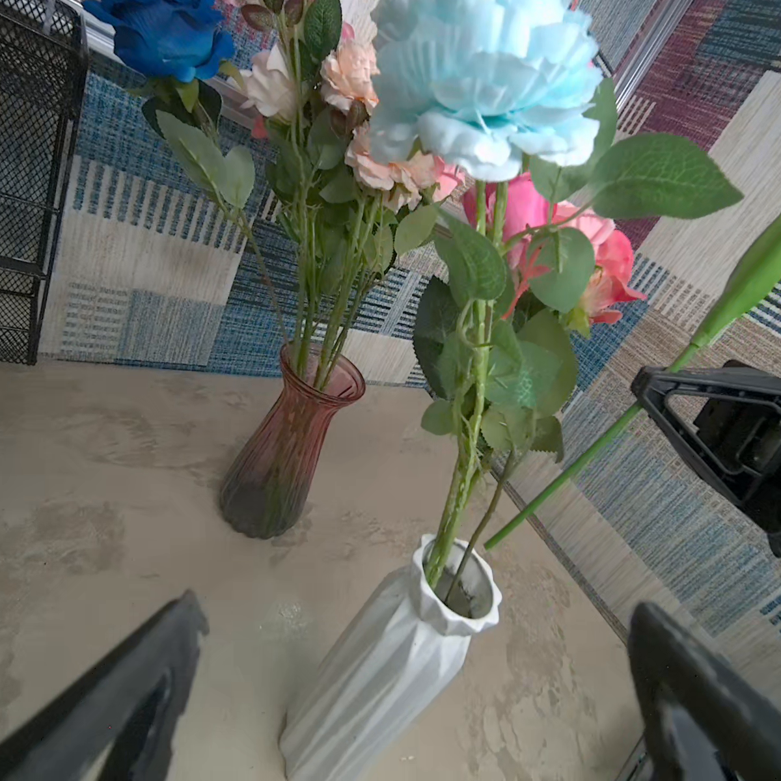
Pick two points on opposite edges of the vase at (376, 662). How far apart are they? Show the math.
True size ≈ 7.8 cm
Edges: (341, 635), (429, 704)
Size in the image = sqrt((429 - 341)^2 + (704 - 635)^2) = 112 px
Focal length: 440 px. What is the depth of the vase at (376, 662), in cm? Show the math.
Depth = focal length * true size / size in the image = 440 * 7.8 / 112 = 30.6 cm
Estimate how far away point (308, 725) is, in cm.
34.9
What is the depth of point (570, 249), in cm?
20.2
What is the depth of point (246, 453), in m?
0.510
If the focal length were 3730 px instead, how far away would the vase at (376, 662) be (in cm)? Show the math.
Depth = focal length * true size / size in the image = 3730 * 7.8 / 112 = 259.8 cm
